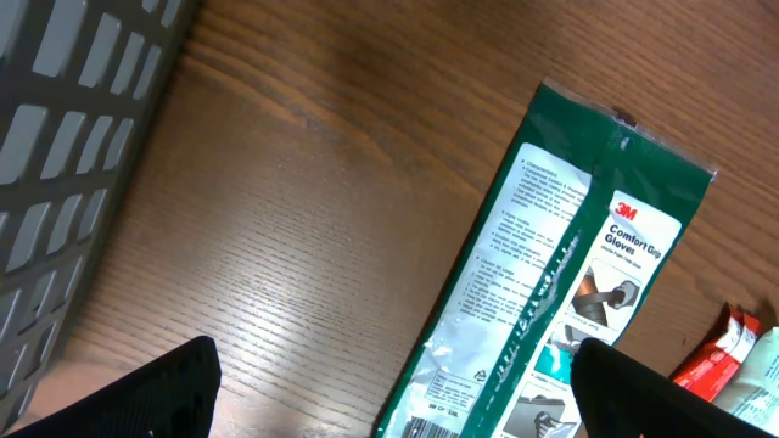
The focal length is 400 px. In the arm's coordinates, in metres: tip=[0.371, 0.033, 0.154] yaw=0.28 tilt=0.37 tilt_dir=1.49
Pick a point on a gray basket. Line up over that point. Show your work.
Gray basket: at (88, 49)
Where the gripper would land: (356, 245)
Gap right in the image ≈ -0.098 m
Gap up in the image ≈ 0.086 m
Image right, in the arm's axes = (cos(yaw), sin(yaw)) = (cos(0.28), sin(0.28)) = (0.961, 0.276)
Image up, in the arm's axes = (-sin(yaw), cos(yaw)) = (-0.276, 0.961)
Move = gap right · image right + gap up · image up = -0.098 · (0.961, 0.276) + 0.086 · (-0.276, 0.961) = (-0.118, 0.056) m
New position = tip + move = (0.371, 0.033) + (-0.118, 0.056) = (0.253, 0.089) m
Distance to move = √((-0.118)² + 0.056²) = 0.131 m
Lined up before the move (within 0.02 m)? 0.131 ≥ 0.02, so no
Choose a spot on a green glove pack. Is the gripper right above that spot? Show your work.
Green glove pack: at (593, 200)
Where the gripper would land: (356, 245)
Gap right in the image ≈ 0.151 m
Gap up in the image ≈ 0.032 m
Image right, in the arm's axes = (cos(yaw), sin(yaw)) = (cos(0.28), sin(0.28)) = (0.961, 0.276)
Image up, in the arm's axes = (-sin(yaw), cos(yaw)) = (-0.276, 0.961)
Move = gap right · image right + gap up · image up = 0.151 · (0.961, 0.276) + 0.032 · (-0.276, 0.961) = (0.136, 0.072) m
New position = tip + move = (0.371, 0.033) + (0.136, 0.072) = (0.507, 0.105) m
Distance to move = √(0.136² + 0.072²) = 0.154 m
Lined up (within 0.02 m)? 0.154 ≥ 0.02, so no
